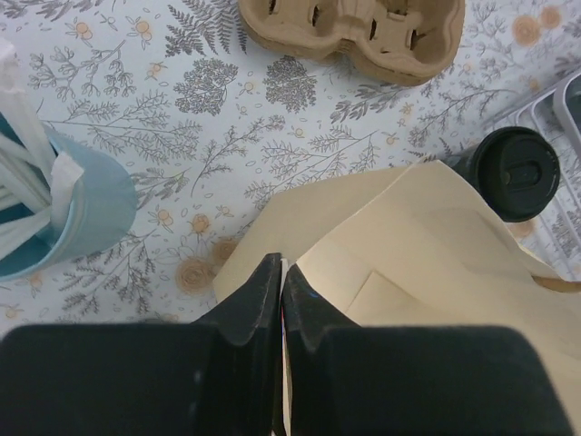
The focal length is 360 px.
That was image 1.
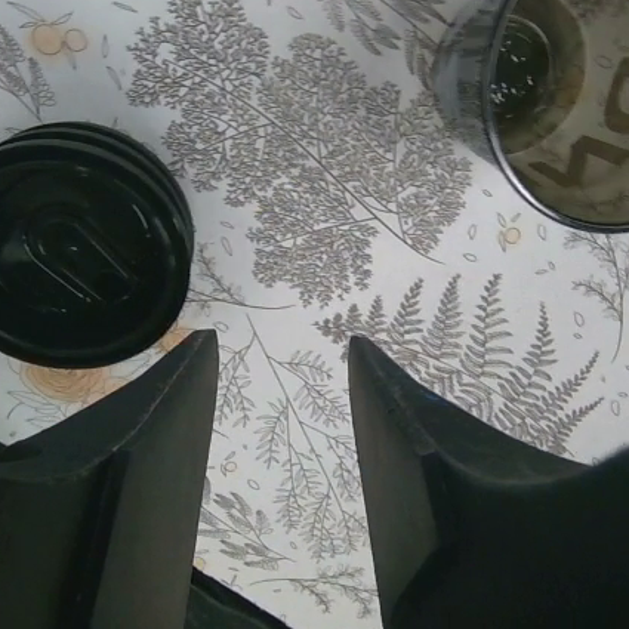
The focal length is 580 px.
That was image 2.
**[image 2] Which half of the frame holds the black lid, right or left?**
Left

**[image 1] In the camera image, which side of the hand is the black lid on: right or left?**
Right

